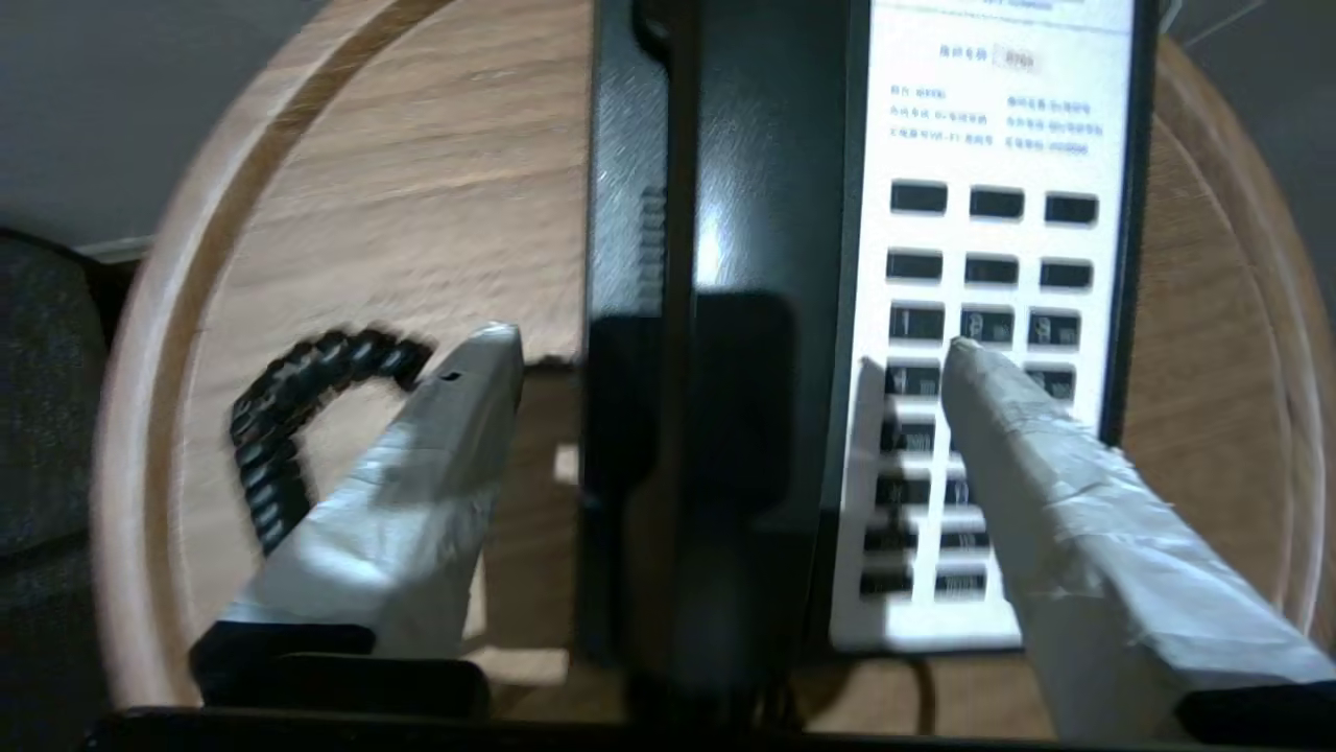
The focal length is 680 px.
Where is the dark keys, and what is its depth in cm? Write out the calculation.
Pixel: (981, 272)
Endpoints: (965, 270), (1017, 270)
Apparent size = 1017 - 965 = 52 px
Real size: about 1.5 cm
Distance = focal length * real size / apparent size = 680 * 1.5 / 52 = 19.6 cm
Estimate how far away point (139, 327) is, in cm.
19.3
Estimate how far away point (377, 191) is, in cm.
21.4
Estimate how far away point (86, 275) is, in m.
0.62
